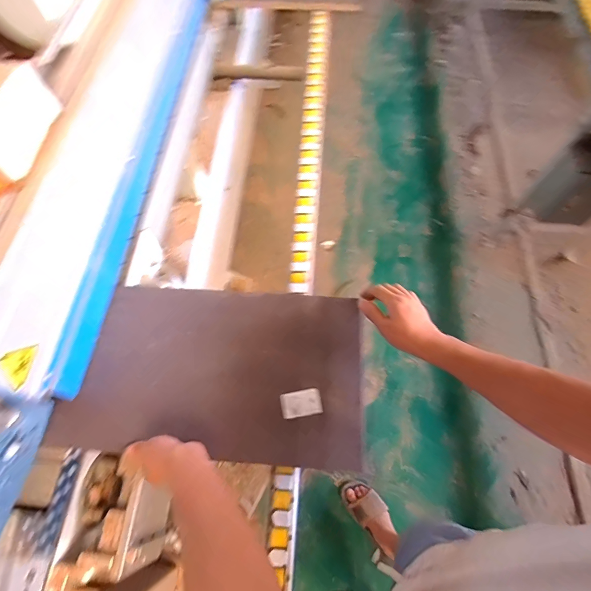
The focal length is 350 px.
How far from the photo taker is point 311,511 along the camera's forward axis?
50.84 inches

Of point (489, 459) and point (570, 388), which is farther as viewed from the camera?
point (489, 459)

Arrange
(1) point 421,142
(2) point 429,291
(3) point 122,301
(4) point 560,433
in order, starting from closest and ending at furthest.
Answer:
(4) point 560,433 < (3) point 122,301 < (2) point 429,291 < (1) point 421,142

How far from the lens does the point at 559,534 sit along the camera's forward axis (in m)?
0.34

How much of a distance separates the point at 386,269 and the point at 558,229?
79.7cm

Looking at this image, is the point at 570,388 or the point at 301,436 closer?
the point at 570,388

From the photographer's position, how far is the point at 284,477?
0.57 metres

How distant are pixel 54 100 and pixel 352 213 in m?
1.45

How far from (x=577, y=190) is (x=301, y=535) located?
1.59 metres

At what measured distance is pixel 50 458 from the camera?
1.886ft

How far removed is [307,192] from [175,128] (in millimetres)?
458

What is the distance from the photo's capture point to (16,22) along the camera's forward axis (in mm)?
624

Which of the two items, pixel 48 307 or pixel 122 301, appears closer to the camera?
pixel 48 307

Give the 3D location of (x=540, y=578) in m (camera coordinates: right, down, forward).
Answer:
(0.206, 0.238, 0.296)

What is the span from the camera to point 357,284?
1686mm

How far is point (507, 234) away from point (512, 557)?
170.3 cm

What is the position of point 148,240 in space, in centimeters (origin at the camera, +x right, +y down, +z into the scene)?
(-33.4, -12.5, 80.1)

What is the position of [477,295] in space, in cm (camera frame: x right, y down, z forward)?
(84.8, -0.1, 164.2)

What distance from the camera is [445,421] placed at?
1449 mm

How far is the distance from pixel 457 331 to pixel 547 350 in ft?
1.21

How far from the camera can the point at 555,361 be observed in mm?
1503

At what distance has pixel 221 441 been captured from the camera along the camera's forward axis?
574mm

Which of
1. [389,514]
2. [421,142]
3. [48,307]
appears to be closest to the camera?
[48,307]
